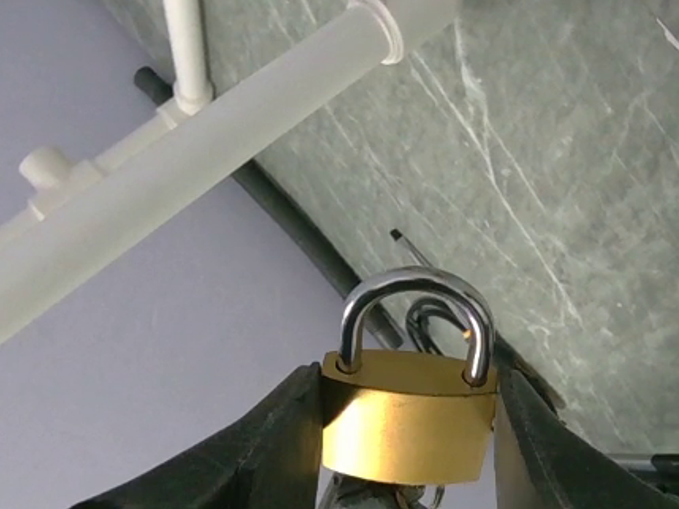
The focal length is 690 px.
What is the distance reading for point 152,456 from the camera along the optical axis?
67.2 centimetres

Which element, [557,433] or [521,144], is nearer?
[557,433]

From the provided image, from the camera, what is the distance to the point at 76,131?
75.3 centimetres

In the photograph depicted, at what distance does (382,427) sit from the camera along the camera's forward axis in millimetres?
143

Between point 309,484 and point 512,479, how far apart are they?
36 millimetres

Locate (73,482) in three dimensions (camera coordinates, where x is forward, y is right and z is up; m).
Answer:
(0.657, -0.241, -0.211)

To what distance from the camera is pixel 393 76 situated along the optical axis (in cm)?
40.4

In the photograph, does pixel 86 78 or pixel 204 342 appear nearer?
pixel 204 342

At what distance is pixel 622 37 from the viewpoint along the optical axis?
256 millimetres

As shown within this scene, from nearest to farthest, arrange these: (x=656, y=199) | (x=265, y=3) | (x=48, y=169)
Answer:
(x=656, y=199) < (x=265, y=3) < (x=48, y=169)

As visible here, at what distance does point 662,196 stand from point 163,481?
0.27 meters

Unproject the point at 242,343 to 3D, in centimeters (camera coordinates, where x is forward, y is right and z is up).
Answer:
(71.0, -9.5, -9.1)

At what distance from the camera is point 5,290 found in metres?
0.24

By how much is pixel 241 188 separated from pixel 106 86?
177 millimetres

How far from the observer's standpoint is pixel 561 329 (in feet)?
1.45

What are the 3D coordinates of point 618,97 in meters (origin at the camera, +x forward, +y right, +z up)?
(0.276, 0.116, 0.066)

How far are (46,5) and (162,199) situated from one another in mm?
627

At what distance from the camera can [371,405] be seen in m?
0.14

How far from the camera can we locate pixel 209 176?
26.6cm

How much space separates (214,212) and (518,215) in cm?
41.7

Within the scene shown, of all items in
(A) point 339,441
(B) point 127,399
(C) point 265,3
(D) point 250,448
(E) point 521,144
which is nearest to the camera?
(D) point 250,448

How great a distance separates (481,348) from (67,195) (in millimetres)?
555

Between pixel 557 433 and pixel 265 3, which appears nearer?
pixel 557 433
